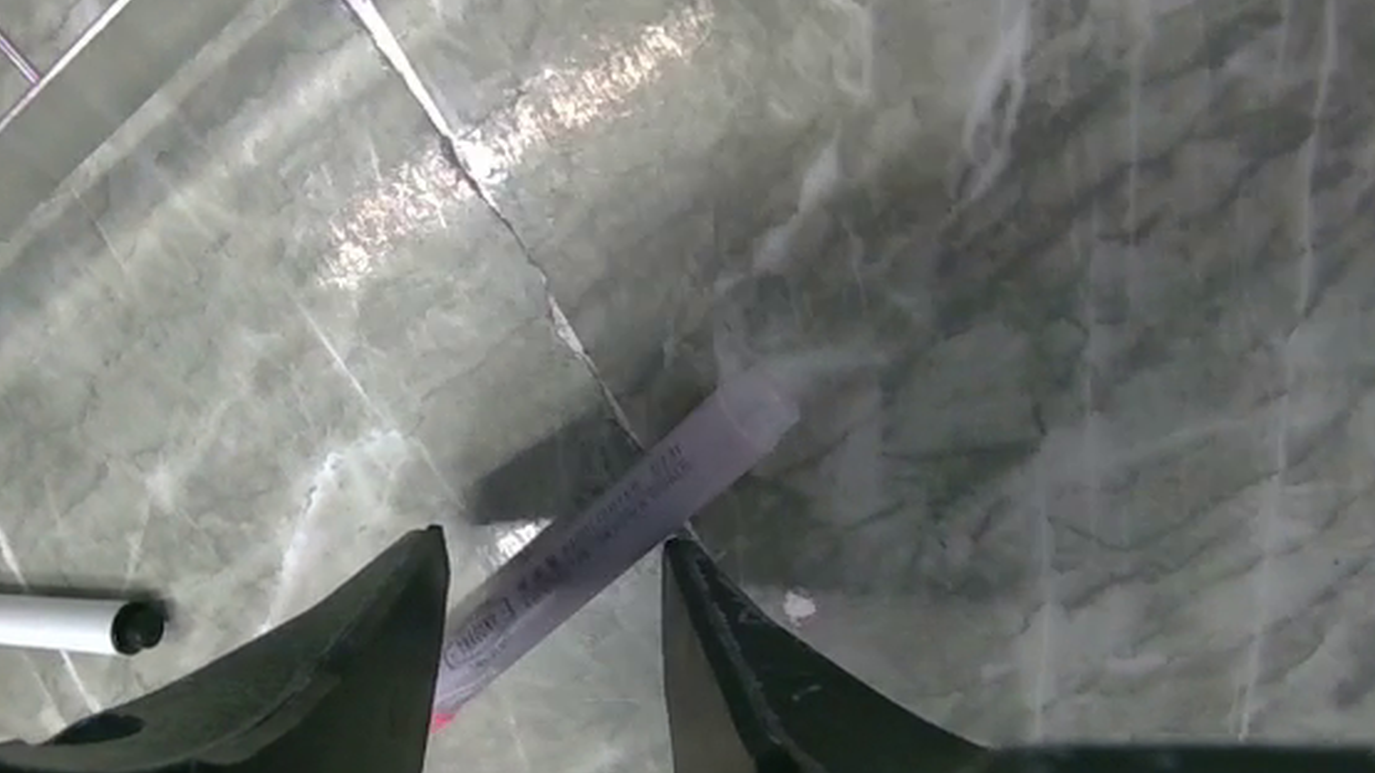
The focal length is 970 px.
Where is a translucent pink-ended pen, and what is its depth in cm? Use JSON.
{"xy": [580, 553], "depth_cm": 15.0}
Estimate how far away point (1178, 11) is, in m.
0.110
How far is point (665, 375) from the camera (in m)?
0.142
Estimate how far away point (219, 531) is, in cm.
17.3
